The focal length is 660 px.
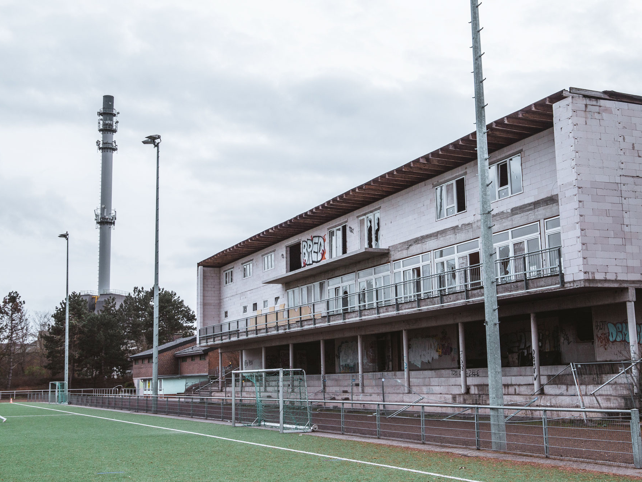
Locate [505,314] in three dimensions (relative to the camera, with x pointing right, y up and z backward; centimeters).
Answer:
(706, -283, -2526)

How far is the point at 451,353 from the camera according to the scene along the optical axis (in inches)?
1197

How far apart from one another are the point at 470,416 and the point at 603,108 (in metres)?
12.1

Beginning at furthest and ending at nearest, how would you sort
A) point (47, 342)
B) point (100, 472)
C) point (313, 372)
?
point (47, 342), point (313, 372), point (100, 472)

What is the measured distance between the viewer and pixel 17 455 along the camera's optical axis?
15.0m

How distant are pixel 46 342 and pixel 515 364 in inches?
2414

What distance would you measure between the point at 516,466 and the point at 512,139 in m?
16.7

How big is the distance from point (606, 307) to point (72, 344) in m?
64.6

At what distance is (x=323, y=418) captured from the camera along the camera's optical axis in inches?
807

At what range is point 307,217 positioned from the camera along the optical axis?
126 feet

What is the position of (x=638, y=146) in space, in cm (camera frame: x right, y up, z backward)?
(1122, 335, -2324)

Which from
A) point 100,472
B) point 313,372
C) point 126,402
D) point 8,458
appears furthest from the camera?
point 313,372

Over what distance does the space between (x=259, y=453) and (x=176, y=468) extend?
2.47 m

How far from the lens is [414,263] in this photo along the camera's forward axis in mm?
31140

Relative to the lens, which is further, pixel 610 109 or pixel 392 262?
pixel 392 262

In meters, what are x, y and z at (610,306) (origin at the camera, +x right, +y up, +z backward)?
(10.16, -2.30, -23.07)

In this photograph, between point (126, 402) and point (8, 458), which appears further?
point (126, 402)

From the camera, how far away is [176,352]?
64.1m

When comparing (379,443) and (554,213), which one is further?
(554,213)

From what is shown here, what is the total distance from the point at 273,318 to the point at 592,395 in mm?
23401

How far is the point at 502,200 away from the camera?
26.1 meters

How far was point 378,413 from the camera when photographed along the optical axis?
17.2 meters

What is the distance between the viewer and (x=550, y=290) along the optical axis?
72.1 ft
